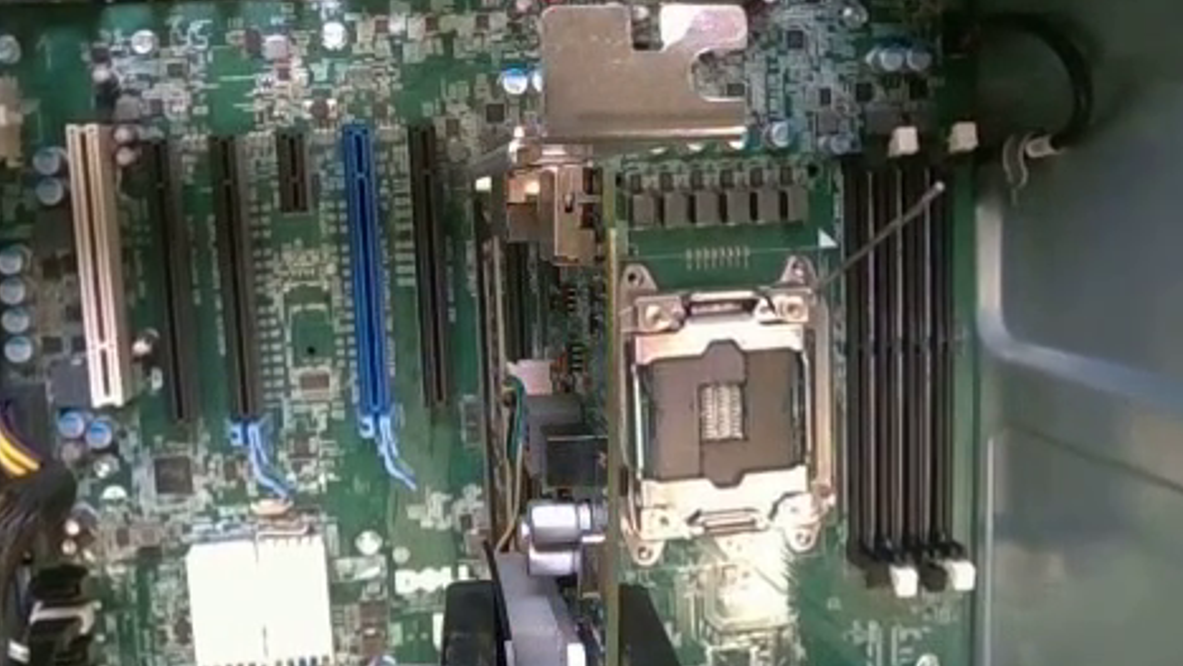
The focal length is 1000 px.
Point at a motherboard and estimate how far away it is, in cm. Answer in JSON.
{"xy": [305, 348], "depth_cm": 32.1}
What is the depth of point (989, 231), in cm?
33.6
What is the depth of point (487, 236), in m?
0.314
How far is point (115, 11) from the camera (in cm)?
30.5
